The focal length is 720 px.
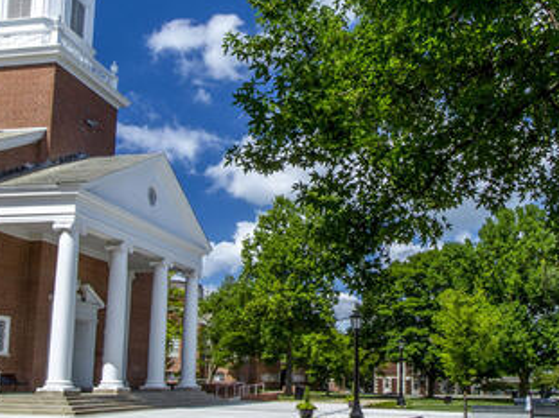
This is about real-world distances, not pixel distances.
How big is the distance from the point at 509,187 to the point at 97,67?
2931cm

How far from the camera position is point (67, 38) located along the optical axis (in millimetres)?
33451

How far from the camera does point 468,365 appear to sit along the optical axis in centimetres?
2771

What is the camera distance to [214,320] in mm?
51588

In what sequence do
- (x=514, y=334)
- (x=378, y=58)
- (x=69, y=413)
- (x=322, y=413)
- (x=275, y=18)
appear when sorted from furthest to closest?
(x=514, y=334)
(x=322, y=413)
(x=69, y=413)
(x=275, y=18)
(x=378, y=58)

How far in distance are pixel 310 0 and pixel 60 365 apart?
734 inches

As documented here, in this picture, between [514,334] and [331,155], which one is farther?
[514,334]

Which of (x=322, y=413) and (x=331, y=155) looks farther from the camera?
(x=322, y=413)

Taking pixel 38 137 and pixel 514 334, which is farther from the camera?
pixel 514 334

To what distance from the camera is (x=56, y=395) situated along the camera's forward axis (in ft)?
78.0

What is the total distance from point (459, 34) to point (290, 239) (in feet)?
115

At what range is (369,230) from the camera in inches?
360

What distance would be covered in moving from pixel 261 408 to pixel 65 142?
14.3m

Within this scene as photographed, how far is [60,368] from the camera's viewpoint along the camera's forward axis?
24.7 metres

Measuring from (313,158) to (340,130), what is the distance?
92cm

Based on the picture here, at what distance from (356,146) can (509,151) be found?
193cm

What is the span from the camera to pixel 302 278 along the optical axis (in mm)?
42227

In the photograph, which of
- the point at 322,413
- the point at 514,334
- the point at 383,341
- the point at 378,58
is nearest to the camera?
the point at 378,58

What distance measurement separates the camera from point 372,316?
162 feet

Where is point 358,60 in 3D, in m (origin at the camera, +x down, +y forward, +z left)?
(-1.73, 8.30, -0.92)

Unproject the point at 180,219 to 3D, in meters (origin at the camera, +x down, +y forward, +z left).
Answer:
(0.51, 35.16, 4.66)

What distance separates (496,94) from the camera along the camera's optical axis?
6.83m

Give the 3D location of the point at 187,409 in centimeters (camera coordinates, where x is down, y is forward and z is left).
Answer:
(759, 2784, 340)
